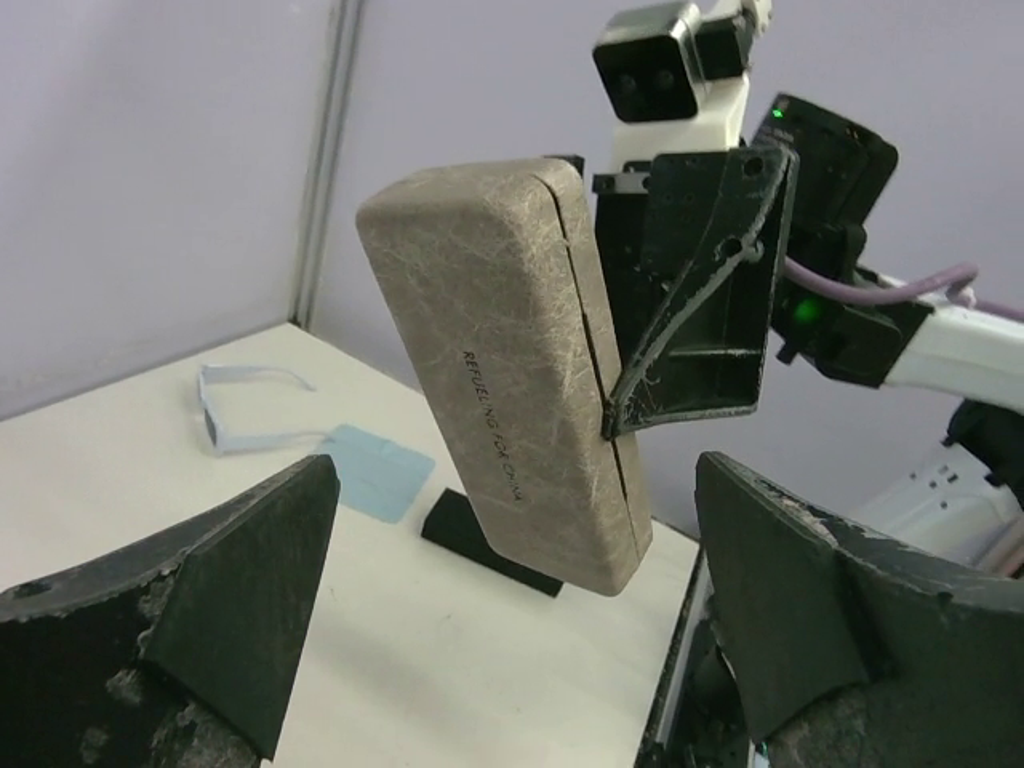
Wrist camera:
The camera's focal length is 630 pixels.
the grey case near (x=482, y=252) measured width: 0.066 m.
distance from camera to the light blue cloth near (x=381, y=472): 0.745 m.
the grey case near (x=482, y=252) observed depth: 0.163 m.
